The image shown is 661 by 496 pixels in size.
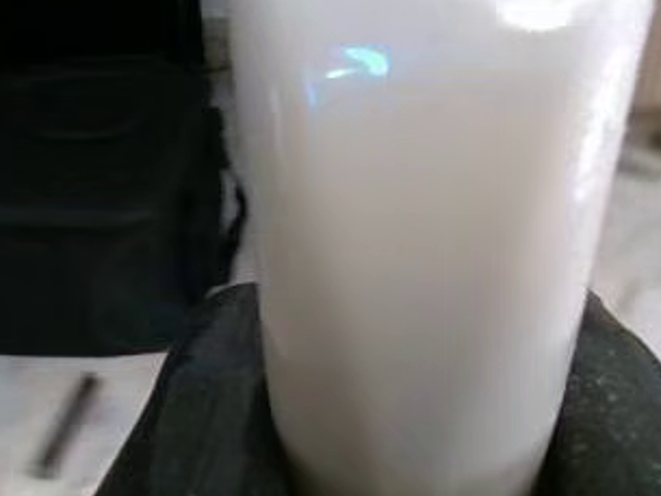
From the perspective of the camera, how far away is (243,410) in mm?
66

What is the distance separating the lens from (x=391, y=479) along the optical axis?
0.202 ft

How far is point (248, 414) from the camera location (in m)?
0.066

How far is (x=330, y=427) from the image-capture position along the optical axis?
61 mm

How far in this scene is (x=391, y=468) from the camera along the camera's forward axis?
2.41 inches

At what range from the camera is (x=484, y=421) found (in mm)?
60

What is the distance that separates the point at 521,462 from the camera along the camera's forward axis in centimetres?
6.3

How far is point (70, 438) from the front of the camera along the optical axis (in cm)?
106.7

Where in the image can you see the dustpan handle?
[430, 118]
